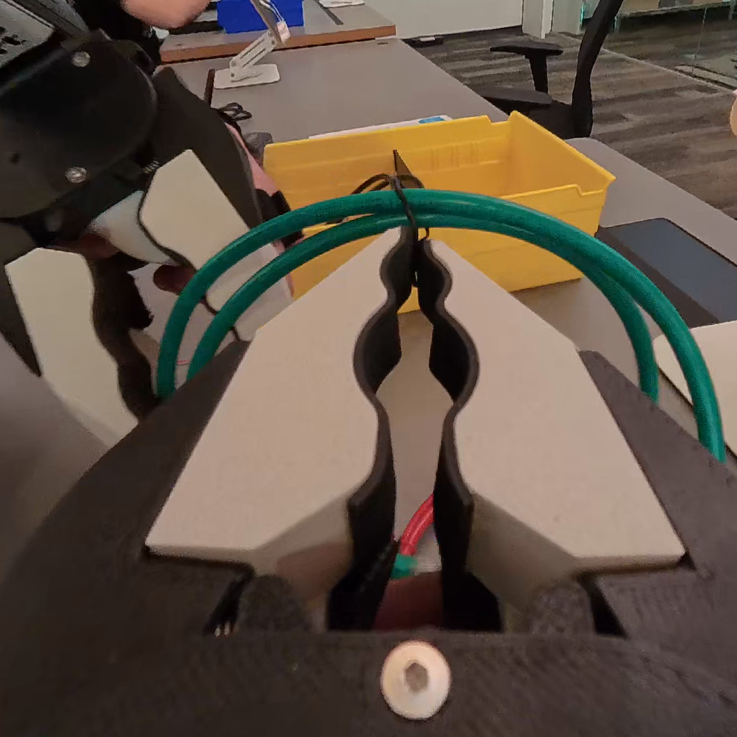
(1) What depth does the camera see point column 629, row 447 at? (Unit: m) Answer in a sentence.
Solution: The distance between the lens and point column 629, row 447 is 0.076 meters.
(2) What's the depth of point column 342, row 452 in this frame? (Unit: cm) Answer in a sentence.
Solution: Along the camera's viewing axis, point column 342, row 452 is 7.9 centimeters out.
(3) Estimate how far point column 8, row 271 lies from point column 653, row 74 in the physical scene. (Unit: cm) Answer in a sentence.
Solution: Point column 653, row 74 and point column 8, row 271 are 428.4 centimeters apart.
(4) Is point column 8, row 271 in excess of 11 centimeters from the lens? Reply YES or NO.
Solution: YES
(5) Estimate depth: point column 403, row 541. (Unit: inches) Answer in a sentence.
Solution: Seen from the camera, point column 403, row 541 lies at a depth of 12.4 inches.
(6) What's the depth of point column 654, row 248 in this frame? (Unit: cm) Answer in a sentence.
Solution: Relative to the camera, point column 654, row 248 sits at a depth of 52.7 centimeters.
